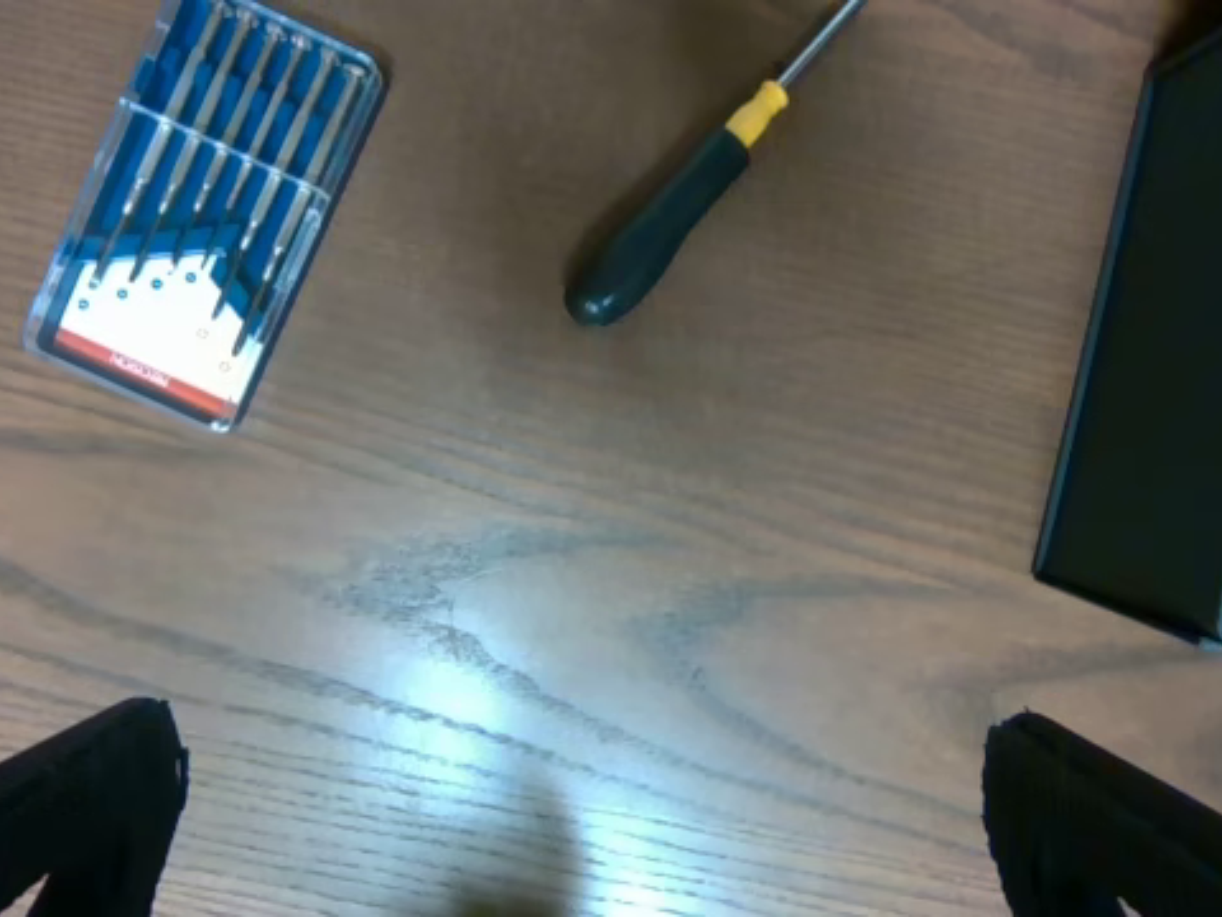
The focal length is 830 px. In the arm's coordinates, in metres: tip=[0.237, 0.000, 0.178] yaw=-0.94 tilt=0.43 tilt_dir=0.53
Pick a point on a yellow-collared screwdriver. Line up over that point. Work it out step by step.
Yellow-collared screwdriver: at (619, 278)
Spot straight below the gripper: (562, 540)
Error right in the picture ≈ 0.018 m
Error up in the picture ≈ 0.085 m
Picture right, in the arm's axes = (cos(yaw), sin(yaw)) = (cos(-0.94), sin(-0.94)) = (0.590, -0.808)
Picture up, in the arm's axes = (-sin(yaw), cos(yaw)) = (0.808, 0.590)
Move = error right · picture right + error up · picture up = 0.018 · (0.590, -0.808) + 0.085 · (0.808, 0.590) = (0.079, 0.036) m
Goal = tip + move = (0.237, 0.000) + (0.079, 0.036) = (0.316, 0.036) m
Length of the move = √(0.079² + 0.036²) = 0.087 m
Already lined up (within 0.02 m)? 0.087 ≥ 0.02, so no
